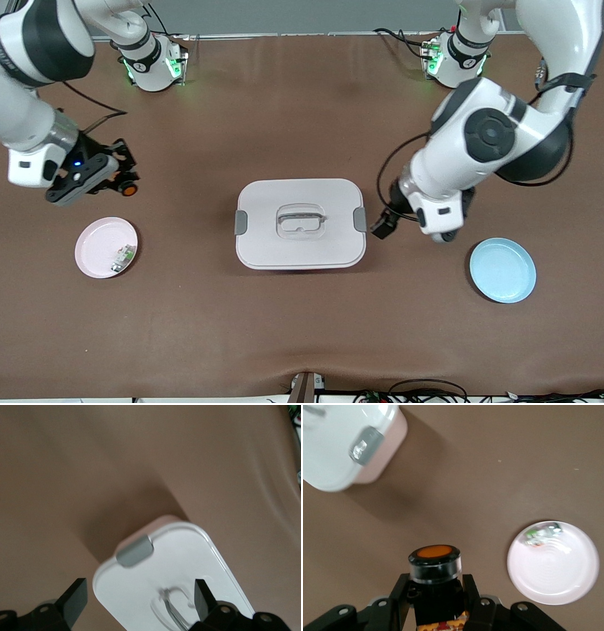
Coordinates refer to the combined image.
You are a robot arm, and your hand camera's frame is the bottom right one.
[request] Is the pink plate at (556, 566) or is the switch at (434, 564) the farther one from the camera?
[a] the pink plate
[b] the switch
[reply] [a] the pink plate
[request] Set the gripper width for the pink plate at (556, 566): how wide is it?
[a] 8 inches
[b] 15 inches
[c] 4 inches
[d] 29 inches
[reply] [a] 8 inches
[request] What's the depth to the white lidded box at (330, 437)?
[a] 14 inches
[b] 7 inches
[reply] [a] 14 inches
